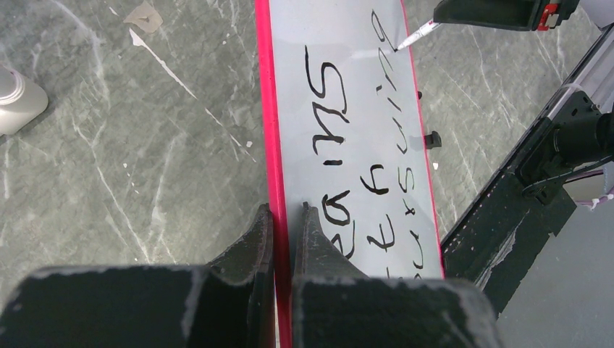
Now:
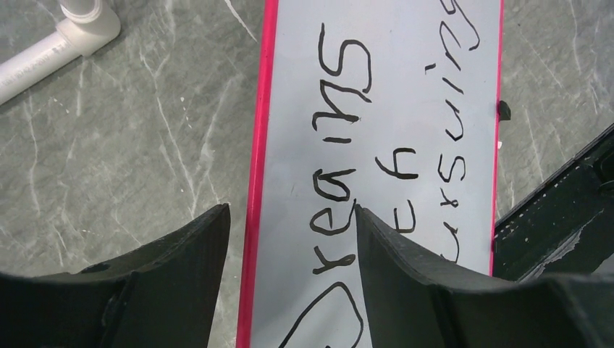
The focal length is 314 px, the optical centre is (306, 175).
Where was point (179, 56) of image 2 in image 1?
[117, 122]
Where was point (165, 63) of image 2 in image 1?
[102, 130]
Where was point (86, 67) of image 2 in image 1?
[12, 145]
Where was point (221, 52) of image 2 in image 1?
[161, 113]
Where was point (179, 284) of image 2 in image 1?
on the gripper
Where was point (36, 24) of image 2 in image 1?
out of view
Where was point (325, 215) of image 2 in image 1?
moved
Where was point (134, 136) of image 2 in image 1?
[76, 211]
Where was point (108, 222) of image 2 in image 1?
hidden
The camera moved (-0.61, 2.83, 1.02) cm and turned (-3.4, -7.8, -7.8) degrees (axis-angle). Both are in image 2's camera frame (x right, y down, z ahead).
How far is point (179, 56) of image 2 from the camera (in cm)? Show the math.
Match in image 1: (117, 122)
Lens distortion: small
Without the rotation = (117, 122) rotated by (3.4, 7.8, 7.8) degrees = (178, 86)
Shift in y = 86 − 56 = 30 px
Pixels from centre = 86 − 175 = -89 px
Depth = (focal length × move down − pixels from centre × move ahead) / shift = (314 × 2.83 − (-89) × 1.02) / 30 = (888.62 − (-90.78)) / 30 = 979.4 / 30 = 32.6 cm
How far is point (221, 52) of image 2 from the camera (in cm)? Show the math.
Match in image 1: (161, 113)
Lens distortion: small
Without the rotation = (161, 113) rotated by (3.4, 7.8, 7.8) degrees = (219, 81)
Shift in y = 81 − 52 = 29 px
Pixels from centre = 81 − 175 = -94 px
Depth = (focal length × move down − pixels from centre × move ahead) / shift = (314 × 2.83 − (-94) × 1.02) / 29 = (888.62 − (-95.88)) / 29 = 984.5 / 29 = 33.9 cm
